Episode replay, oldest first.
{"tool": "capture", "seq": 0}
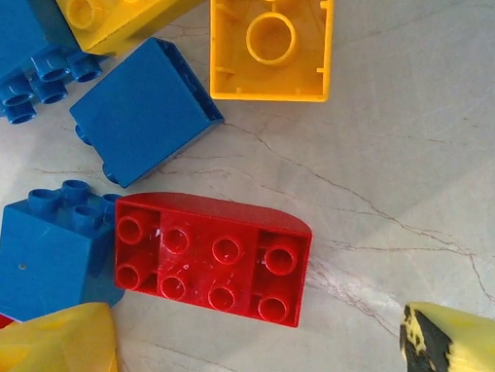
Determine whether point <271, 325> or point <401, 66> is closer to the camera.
point <401, 66>

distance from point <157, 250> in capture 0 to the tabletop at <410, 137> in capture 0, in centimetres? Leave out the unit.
8.9

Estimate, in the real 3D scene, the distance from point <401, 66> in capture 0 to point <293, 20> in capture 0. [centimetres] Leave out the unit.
3.7

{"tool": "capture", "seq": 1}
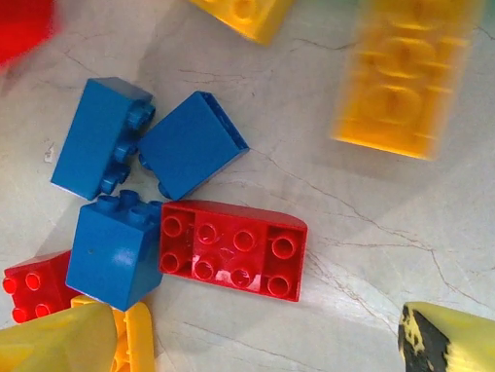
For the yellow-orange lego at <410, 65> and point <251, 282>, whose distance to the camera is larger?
point <251, 282>

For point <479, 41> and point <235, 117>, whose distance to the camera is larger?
point <235, 117>

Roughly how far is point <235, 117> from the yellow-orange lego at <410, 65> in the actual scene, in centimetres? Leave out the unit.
7.4

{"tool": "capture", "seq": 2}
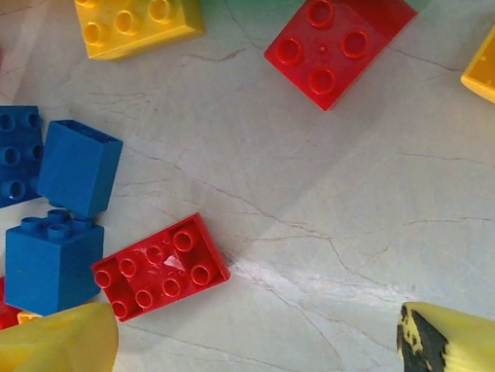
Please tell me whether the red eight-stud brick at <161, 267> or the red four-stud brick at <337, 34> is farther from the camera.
red eight-stud brick

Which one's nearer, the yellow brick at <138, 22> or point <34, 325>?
point <34, 325>

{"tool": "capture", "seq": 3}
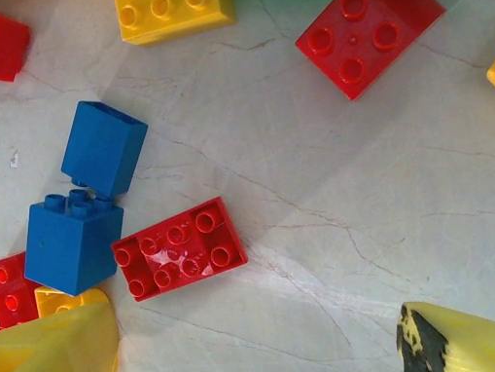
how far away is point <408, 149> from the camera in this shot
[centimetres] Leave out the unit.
15.6

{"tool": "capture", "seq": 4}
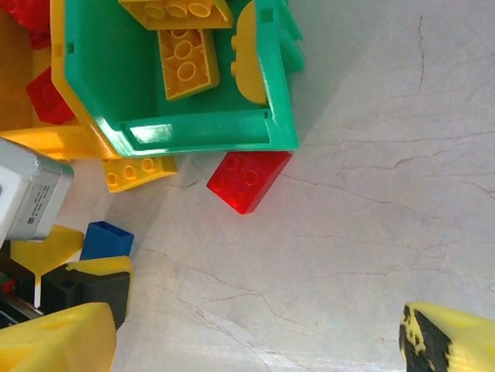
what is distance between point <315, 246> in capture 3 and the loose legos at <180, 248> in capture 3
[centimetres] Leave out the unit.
6.2

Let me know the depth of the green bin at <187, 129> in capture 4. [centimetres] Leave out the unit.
22.6

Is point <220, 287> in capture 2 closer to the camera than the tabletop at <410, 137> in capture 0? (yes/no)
no

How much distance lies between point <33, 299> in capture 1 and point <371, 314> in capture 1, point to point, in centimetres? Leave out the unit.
16.4

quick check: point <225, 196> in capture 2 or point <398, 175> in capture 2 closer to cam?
point <398, 175> in capture 2

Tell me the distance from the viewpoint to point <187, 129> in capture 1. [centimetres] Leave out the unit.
16.0

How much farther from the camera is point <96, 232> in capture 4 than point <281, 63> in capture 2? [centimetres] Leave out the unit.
14.7

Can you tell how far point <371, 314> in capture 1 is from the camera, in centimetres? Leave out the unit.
16.6

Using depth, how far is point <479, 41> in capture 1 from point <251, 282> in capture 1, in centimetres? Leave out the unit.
12.6

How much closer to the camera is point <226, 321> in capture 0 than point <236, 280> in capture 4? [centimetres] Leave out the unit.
11.6

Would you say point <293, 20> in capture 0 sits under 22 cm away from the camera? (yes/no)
yes

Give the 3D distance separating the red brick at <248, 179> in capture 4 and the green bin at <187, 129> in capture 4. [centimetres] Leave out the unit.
4.8

